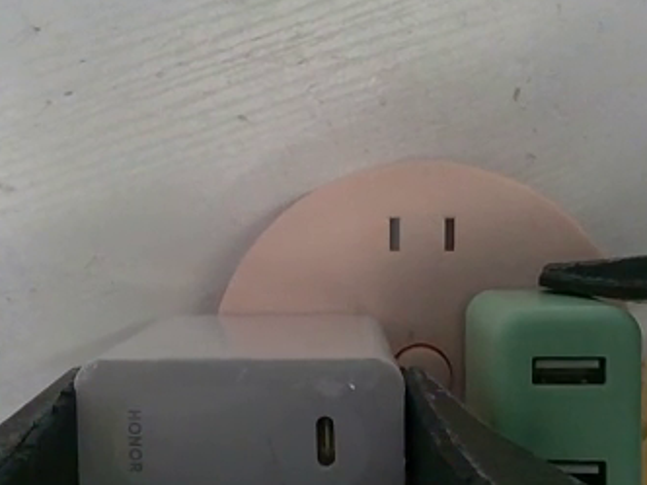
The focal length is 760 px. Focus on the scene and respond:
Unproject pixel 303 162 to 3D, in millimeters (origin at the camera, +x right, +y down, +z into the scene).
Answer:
(-6, -21, 205)

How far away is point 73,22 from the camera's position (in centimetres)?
18.9

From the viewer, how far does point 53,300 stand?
0.642 ft

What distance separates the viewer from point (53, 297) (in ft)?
0.64

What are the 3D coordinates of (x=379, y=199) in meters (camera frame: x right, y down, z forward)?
(0.013, -0.010, 0.178)

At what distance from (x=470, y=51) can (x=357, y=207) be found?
0.06 metres

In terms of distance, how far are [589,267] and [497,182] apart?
0.127ft

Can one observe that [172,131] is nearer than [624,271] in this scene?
No

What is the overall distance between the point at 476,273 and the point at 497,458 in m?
0.08

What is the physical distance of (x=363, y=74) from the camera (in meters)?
0.20

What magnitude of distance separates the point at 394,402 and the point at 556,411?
0.03 metres

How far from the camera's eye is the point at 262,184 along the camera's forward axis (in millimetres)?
203

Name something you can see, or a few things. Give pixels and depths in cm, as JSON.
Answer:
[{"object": "round pink socket", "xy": [419, 219], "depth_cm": 17.7}, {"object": "grey plug", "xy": [246, 445], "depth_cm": 12.1}, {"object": "green plug", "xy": [554, 394], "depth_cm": 13.6}]

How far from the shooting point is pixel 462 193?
177 millimetres

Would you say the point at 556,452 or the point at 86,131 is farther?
the point at 86,131

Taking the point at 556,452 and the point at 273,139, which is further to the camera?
the point at 273,139

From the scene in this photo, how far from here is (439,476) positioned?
10.6 centimetres

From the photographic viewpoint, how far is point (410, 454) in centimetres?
12.5
